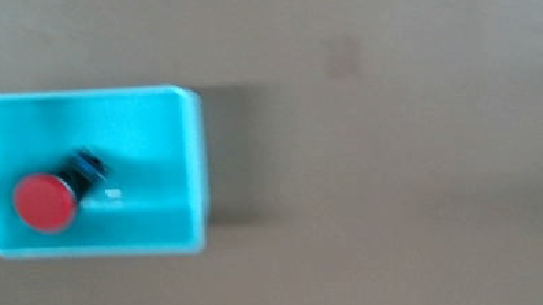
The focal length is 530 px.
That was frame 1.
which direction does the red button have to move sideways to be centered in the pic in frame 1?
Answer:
Right
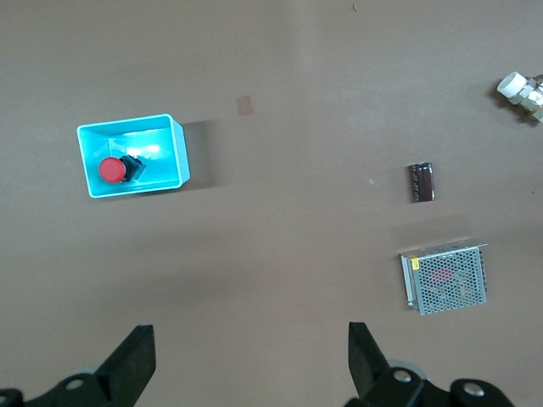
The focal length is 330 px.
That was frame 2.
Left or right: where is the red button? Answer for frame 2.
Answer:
Left
